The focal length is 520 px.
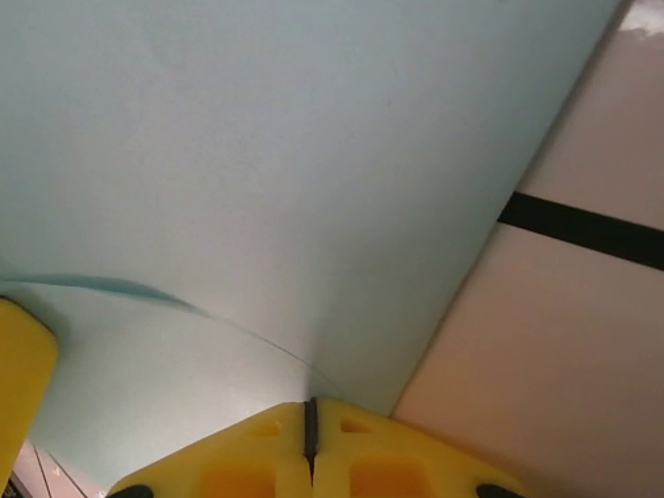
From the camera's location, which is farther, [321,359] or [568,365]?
[321,359]

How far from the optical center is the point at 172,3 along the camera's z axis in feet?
0.237

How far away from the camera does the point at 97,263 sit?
0.103 meters

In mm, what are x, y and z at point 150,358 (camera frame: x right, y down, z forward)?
(-39, 24, 111)

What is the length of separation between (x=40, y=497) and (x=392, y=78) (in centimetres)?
37.7

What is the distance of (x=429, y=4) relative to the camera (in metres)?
0.055

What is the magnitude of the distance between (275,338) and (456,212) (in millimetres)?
43

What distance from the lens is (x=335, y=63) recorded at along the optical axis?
63 mm

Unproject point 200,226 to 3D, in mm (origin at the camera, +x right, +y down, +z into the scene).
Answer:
(-22, -4, 87)

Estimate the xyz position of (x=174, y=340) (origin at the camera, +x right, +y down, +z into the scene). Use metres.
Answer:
(-0.032, 0.019, 0.105)

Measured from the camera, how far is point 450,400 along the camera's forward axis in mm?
76

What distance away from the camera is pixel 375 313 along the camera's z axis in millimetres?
77

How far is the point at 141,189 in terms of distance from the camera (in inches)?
3.54

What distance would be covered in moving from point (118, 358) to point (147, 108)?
0.199 feet

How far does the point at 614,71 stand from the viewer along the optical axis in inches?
1.90

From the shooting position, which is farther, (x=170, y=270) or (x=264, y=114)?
(x=170, y=270)

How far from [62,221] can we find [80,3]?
0.140 ft

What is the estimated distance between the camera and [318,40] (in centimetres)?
6.3

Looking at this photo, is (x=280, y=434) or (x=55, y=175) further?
(x=55, y=175)
